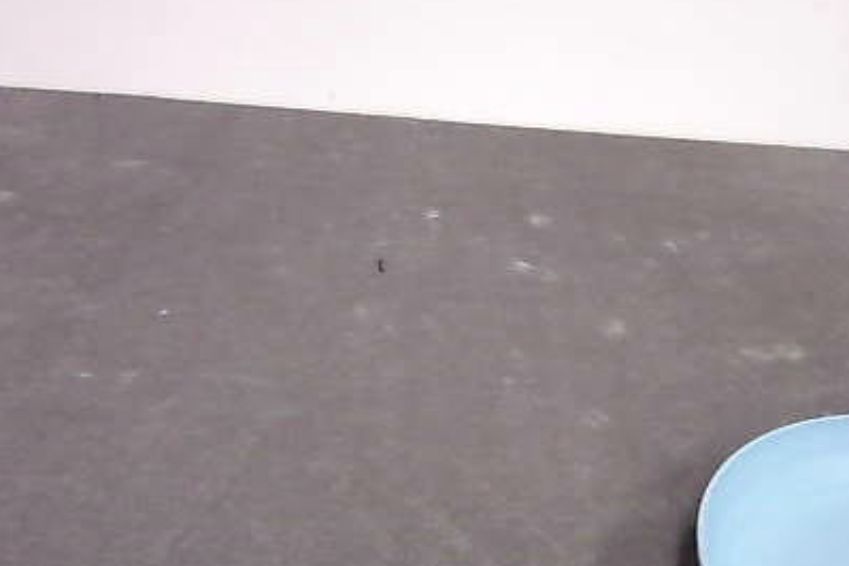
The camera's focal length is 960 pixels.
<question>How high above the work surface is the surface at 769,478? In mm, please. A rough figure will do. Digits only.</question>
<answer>15</answer>
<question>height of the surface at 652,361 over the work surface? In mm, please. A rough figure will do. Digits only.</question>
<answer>0</answer>
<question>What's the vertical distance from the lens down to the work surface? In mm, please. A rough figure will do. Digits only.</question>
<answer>211</answer>
